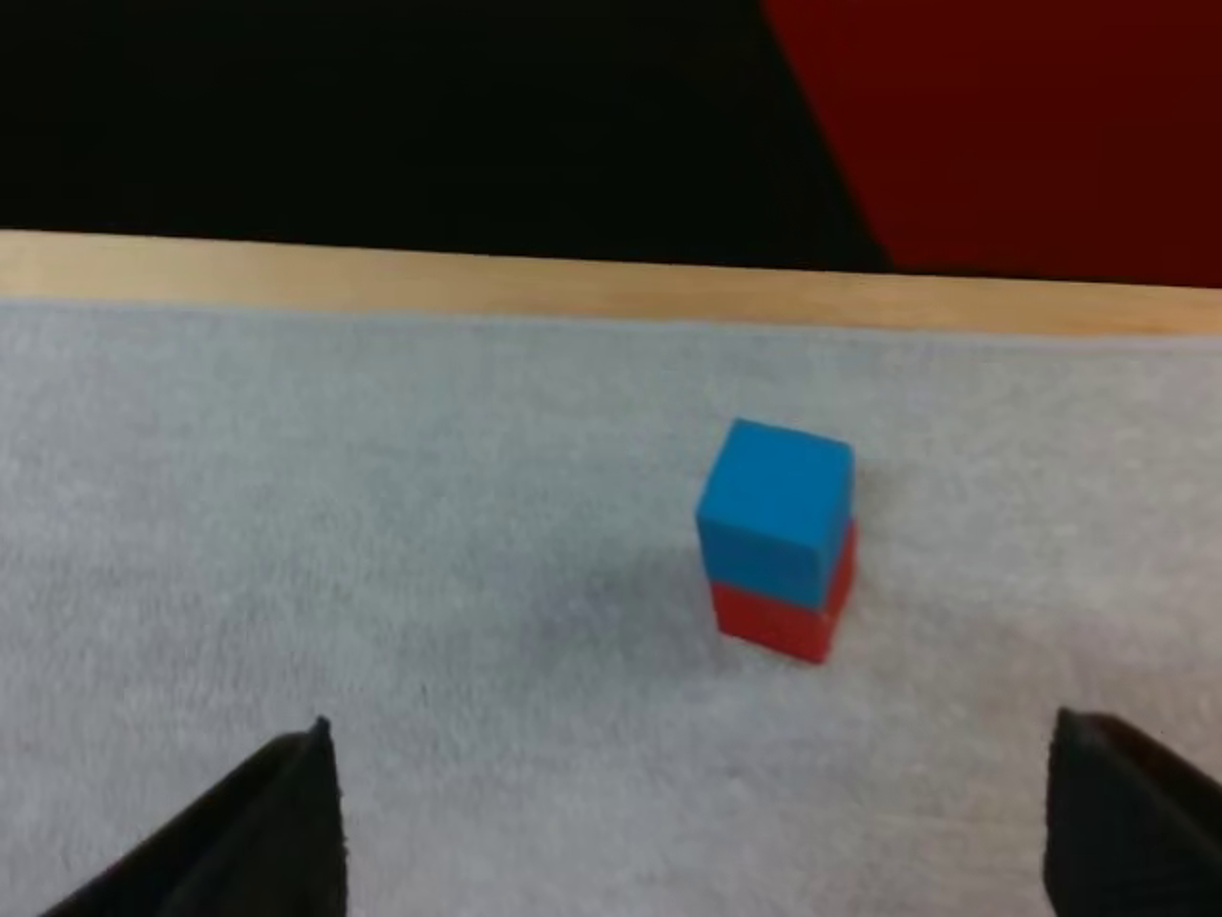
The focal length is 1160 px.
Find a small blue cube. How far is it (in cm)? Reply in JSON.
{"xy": [774, 511], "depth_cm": 34.7}
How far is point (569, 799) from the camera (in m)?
0.389
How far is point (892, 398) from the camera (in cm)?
46.2
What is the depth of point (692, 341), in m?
0.494
